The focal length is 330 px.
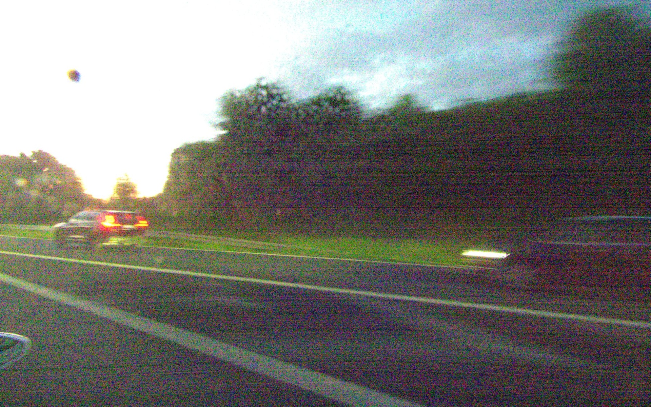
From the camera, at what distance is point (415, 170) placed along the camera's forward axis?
1668 cm

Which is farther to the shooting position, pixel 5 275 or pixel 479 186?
pixel 479 186

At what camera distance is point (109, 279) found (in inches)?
287

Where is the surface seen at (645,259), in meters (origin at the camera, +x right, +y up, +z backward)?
(5.55, -0.83, -5.79)

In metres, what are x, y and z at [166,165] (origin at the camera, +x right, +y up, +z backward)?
(-12.63, 3.35, -26.34)

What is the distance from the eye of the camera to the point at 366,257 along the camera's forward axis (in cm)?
1199

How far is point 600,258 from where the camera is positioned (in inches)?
237

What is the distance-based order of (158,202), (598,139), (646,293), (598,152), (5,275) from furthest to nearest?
(158,202), (598,139), (598,152), (5,275), (646,293)

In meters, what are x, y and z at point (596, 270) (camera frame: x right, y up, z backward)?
(4.93, -1.07, -6.07)

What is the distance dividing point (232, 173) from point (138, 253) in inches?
393

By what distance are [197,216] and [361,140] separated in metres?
12.0

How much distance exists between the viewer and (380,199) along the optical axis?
1811 centimetres

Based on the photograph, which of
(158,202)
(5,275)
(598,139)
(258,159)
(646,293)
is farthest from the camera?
(158,202)

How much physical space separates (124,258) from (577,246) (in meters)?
12.2

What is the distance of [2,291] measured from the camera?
6.39 meters

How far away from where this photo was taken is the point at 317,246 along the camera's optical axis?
44.4 feet

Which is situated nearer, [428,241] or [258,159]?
[428,241]

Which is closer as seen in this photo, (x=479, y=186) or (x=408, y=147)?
(x=479, y=186)

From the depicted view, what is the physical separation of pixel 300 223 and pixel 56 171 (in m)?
65.0

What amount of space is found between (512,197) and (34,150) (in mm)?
79939

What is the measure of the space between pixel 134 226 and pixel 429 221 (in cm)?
1294

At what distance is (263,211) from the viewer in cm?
2080

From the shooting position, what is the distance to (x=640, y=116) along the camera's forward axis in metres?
14.5
